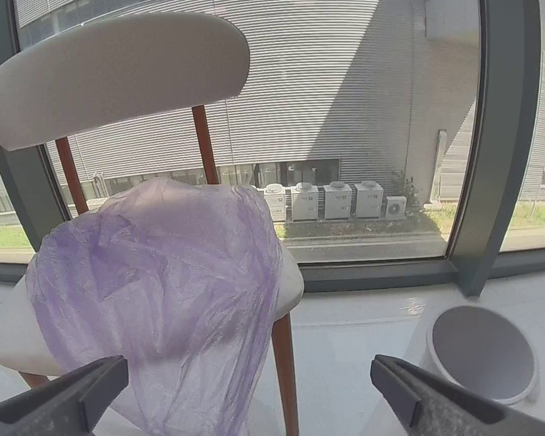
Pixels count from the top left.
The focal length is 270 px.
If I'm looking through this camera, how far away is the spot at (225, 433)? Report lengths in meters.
approx. 0.140 m

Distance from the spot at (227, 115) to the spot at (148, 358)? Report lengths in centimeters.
approx. 65.8 cm

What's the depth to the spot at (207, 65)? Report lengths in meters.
approx. 0.405 m

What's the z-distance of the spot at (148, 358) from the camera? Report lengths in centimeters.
approx. 18.3 cm

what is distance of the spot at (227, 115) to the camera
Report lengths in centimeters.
approx. 70.7 cm

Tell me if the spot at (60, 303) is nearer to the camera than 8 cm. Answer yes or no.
no

